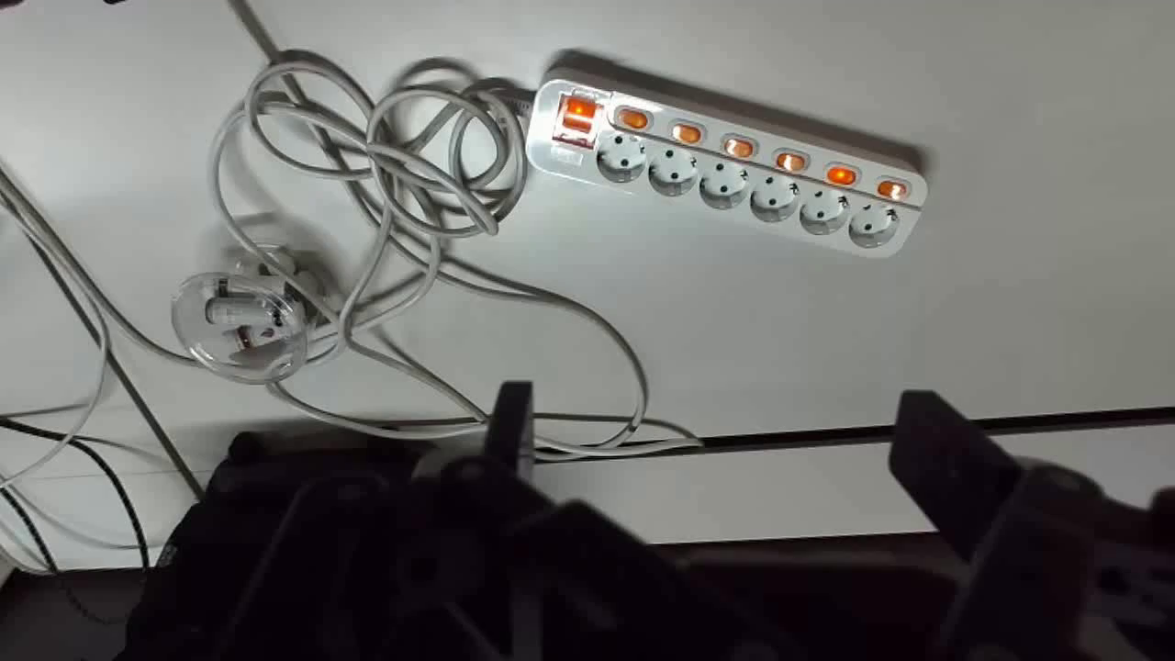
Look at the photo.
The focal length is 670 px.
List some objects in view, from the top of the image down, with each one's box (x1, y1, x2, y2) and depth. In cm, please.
white power cable: [209, 59, 699, 459]; 58.7 cm
white power strip: [526, 68, 928, 257]; 53.5 cm
white power cable: [0, 175, 200, 367]; 63.0 cm

